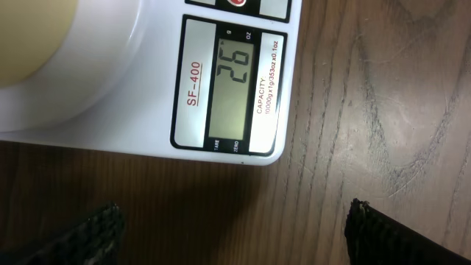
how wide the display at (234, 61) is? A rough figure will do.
2 cm
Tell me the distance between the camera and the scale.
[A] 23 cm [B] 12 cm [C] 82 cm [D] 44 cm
[B]
